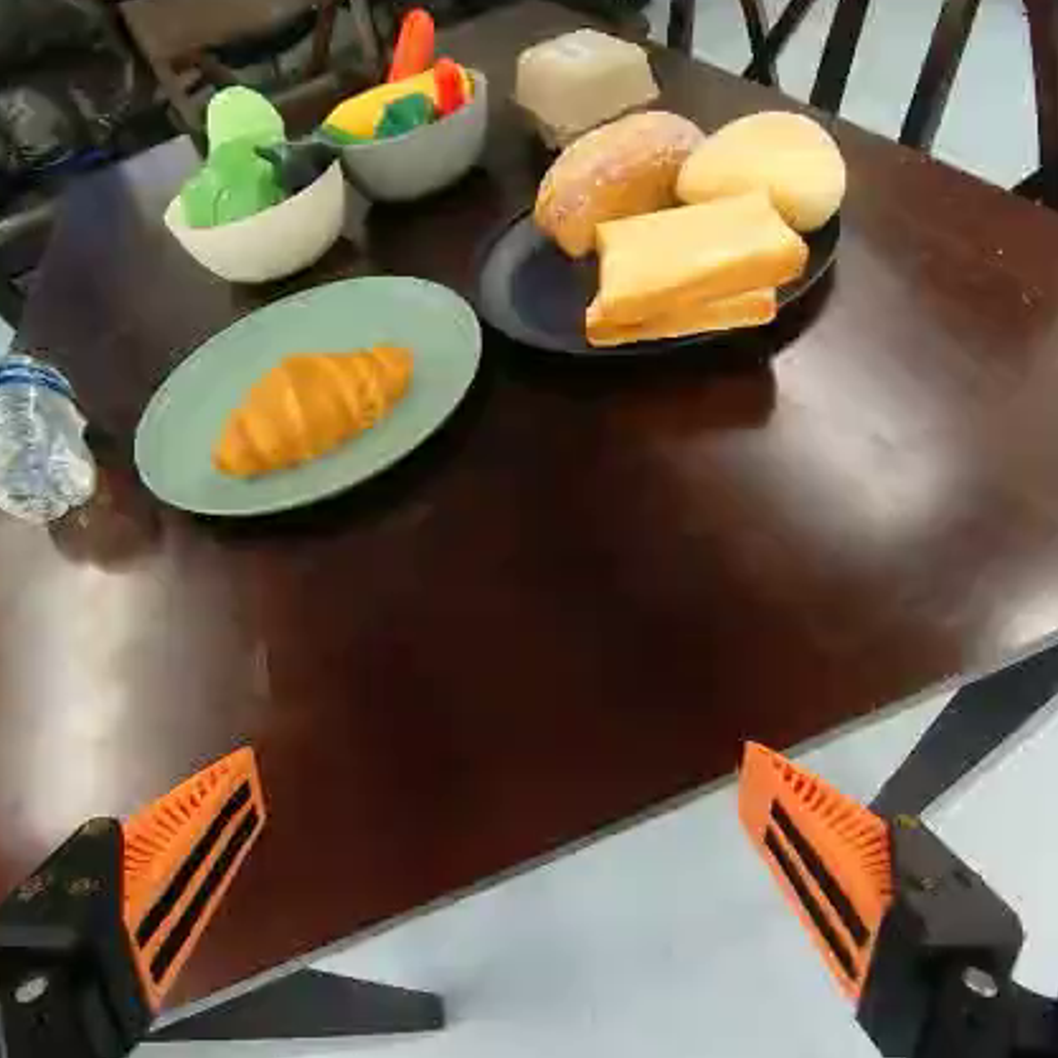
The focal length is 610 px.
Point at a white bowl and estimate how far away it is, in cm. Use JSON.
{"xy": [290, 234], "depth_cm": 52.1}
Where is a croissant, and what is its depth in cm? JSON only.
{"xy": [308, 402], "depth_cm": 37.6}
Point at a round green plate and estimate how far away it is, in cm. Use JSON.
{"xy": [353, 313], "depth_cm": 48.1}
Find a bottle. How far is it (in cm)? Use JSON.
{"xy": [36, 470], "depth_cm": 39.8}
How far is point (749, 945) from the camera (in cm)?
80.9
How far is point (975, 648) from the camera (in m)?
0.24
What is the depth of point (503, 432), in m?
0.38
